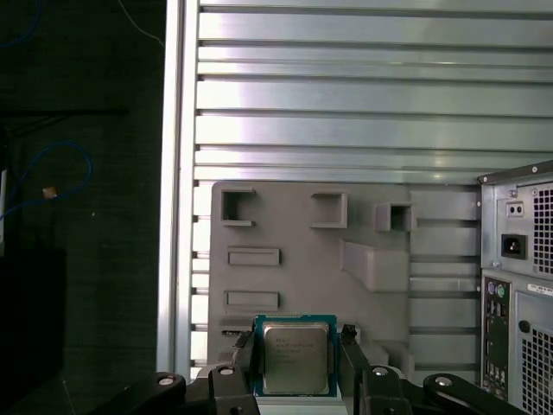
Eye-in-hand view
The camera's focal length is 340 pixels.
> By how much does the camera's distance to the surface at (34,95) exceed its distance to the cpu seen at (295,360) in inches?
About 43.5 in.
> The grey tray seen at (363,216) is how far from the cpu seen at (295,360) in inches?
About 9.8 in.
> How far away from the viewer does the grey tray seen at (363,216) sit in inches?
About 14.8 in.
